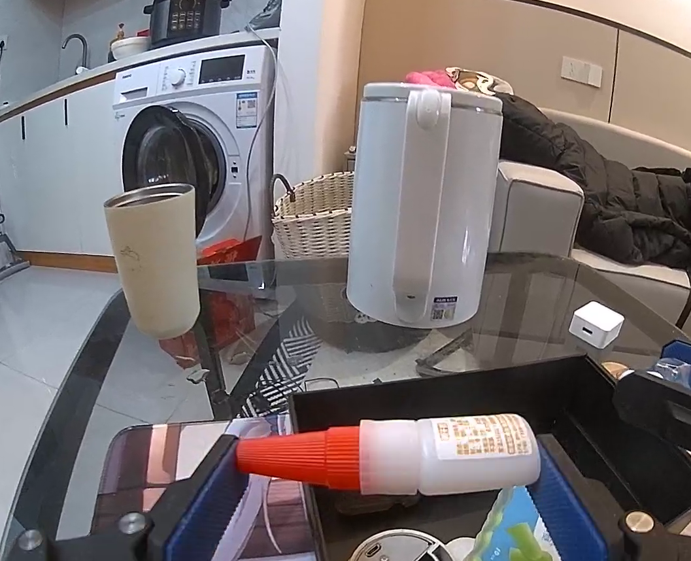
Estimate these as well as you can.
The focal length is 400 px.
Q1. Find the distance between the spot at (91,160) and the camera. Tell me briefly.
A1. In camera coordinates, the spot at (91,160) has a depth of 133.0 cm.

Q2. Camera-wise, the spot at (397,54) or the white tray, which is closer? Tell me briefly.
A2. I don't see any white tray in this image.

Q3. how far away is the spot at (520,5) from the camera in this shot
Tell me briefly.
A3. The spot at (520,5) is at a depth of 119.0 cm.

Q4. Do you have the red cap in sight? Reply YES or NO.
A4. YES

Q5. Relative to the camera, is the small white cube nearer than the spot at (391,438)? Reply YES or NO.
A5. NO

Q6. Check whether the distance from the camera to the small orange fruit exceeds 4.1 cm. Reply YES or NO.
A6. I don't see a small orange fruit.

